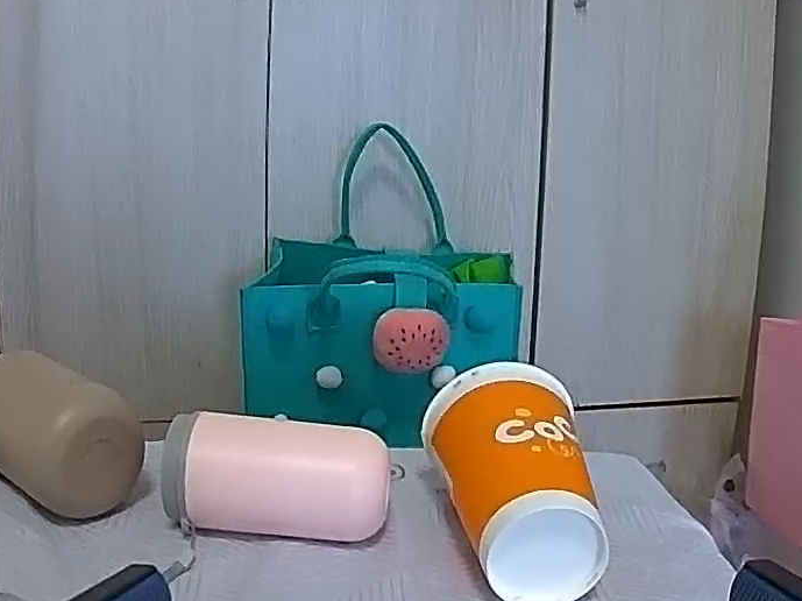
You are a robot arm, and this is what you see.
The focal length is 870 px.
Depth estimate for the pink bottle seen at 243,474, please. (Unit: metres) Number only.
0.424
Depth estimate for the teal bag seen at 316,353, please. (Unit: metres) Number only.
0.897
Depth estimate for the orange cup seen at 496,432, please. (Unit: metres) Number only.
0.441
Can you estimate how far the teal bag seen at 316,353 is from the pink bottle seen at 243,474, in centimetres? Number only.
47.9
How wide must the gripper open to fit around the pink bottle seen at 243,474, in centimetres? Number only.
5.8
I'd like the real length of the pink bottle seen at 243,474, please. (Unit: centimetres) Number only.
11.6
